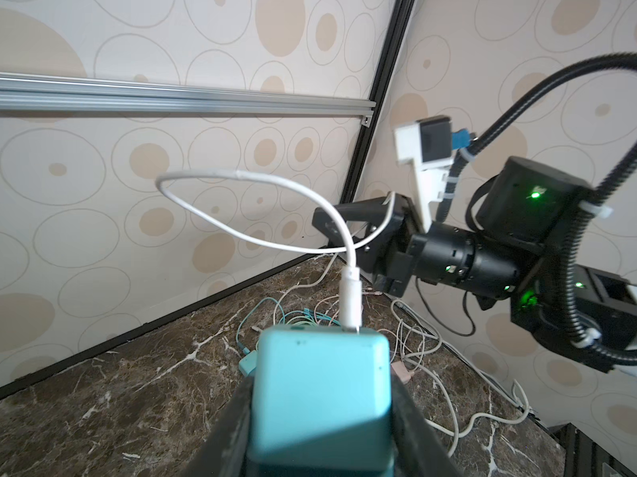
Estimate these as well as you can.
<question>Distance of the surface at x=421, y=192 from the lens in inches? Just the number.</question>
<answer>9.2</answer>
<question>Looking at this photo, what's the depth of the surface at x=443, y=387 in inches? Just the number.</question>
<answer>23.3</answer>
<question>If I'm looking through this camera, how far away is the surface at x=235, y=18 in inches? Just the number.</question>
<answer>16.2</answer>
